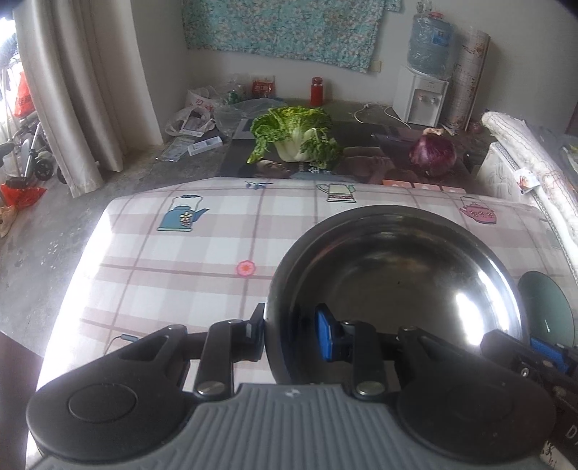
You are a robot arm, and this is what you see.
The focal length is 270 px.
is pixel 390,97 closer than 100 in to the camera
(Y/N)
Y
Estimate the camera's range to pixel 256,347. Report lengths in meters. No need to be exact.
Roughly 0.11 m
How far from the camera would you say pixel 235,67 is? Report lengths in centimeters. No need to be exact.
Roughly 153 cm
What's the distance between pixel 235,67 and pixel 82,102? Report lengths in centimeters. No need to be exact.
Roughly 106 cm
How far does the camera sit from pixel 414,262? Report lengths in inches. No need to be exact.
Roughly 7 in
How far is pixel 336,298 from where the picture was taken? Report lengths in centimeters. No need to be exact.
Roughly 16 cm
